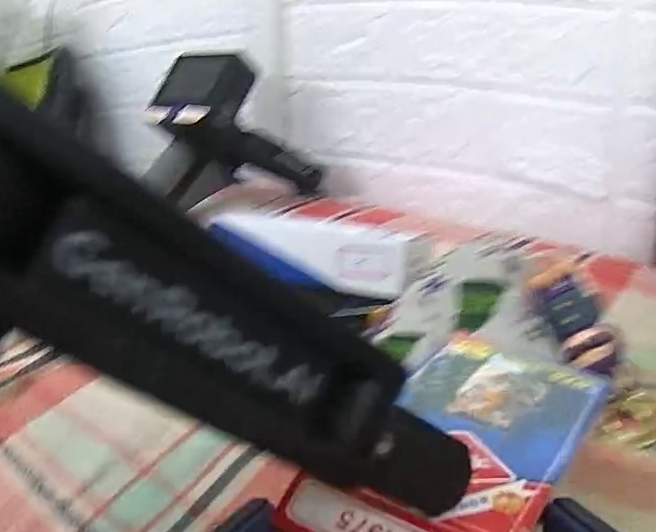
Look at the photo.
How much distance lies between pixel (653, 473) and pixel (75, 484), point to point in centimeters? approximately 23.3 cm
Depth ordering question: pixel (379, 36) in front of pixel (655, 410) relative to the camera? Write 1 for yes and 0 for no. 0
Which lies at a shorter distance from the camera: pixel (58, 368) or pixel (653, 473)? pixel (653, 473)
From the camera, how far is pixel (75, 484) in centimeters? approximately 22.9 cm
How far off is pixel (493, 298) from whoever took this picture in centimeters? approximately 25.7 cm
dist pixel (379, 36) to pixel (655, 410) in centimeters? approximately 40.3 cm
